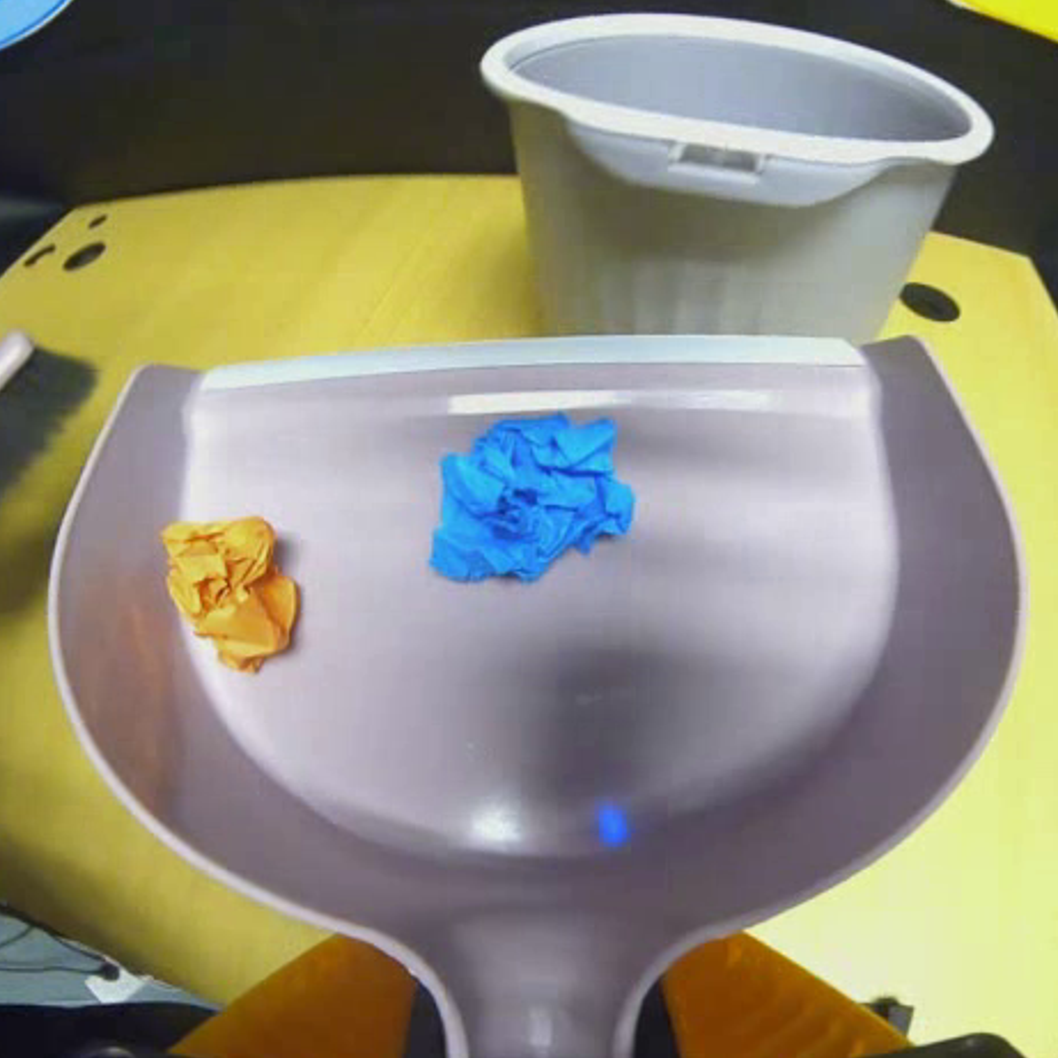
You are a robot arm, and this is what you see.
the blue paper located at 535,503 width, estimated ... 41 millimetres.
the orange paper located at 230,588 camera range ... 157 millimetres.
